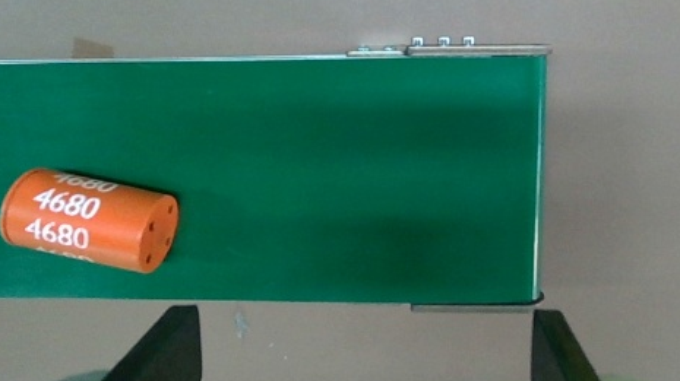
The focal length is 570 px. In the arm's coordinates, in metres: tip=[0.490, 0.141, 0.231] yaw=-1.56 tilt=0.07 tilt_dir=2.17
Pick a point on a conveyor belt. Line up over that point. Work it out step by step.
Conveyor belt: pixel (332, 177)
Where the gripper would land: (404, 176)
Error right in the image ≈ -0.042 m
Error up in the image ≈ 0.000 m
Image right, in the arm's axes = (cos(yaw), sin(yaw)) = (cos(-1.56), sin(-1.56)) = (0.011, -1.000)
Image up, in the arm's axes = (-sin(yaw), cos(yaw)) = (1.000, 0.011)
Move = error right × image right + error up × image up = -0.042 × (0.011, -1.000) + 0.000 × (1.000, 0.011) = (0.000, 0.042) m
Target = tip + move = (0.490, 0.141) + (0.000, 0.042) = (0.490, 0.183) m
Distance to move = √(0.000² + 0.042²) = 0.042 m
Already lined up (within 0.02 m)? 0.042 ≥ 0.02, so no
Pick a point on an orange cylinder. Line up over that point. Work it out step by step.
Orange cylinder: pixel (89, 221)
Where the gripper would land: (404, 176)
Error right in the image ≈ -0.170 m
Error up in the image ≈ -0.015 m
Image right, in the arm's axes = (cos(yaw), sin(yaw)) = (cos(-1.56), sin(-1.56)) = (0.011, -1.000)
Image up, in the arm's axes = (-sin(yaw), cos(yaw)) = (1.000, 0.011)
Move = error right × image right + error up × image up = -0.170 × (0.011, -1.000) + (-0.015) × (1.000, 0.011) = (-0.017, 0.170) m
Target = tip + move = (0.490, 0.141) + (-0.017, 0.170) = (0.473, 0.311) m
Distance to move = √((-0.017)² + 0.170²) = 0.171 m
Already lined up (within 0.02 m)? 0.171 ≥ 0.02, so no
